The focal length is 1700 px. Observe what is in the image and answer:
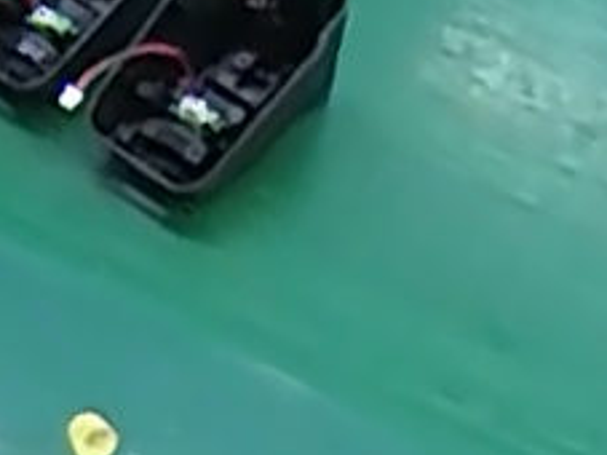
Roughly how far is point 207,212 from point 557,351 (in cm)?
9.5

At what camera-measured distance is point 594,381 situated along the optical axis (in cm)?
41.7

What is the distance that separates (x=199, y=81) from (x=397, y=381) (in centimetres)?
9.8

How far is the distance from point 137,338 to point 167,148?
5.6 cm

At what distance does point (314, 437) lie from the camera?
1.308 feet

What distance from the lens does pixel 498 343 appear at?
0.42 meters

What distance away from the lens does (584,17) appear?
1.639ft

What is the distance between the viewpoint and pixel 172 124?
1.464 feet

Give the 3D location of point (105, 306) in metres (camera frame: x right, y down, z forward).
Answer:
(-0.049, 0.020, 0.422)

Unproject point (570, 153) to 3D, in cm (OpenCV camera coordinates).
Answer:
(7.0, -2.0, 45.9)

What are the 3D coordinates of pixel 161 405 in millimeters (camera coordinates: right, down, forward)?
(-33, 42, 401)

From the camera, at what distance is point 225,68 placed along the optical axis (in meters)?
0.45

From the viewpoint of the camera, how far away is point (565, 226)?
1.462 ft

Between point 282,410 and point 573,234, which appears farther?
point 573,234

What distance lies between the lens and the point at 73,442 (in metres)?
0.39

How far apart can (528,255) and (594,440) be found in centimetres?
5.6

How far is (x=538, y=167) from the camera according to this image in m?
0.46

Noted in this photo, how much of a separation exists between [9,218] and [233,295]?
0.207ft
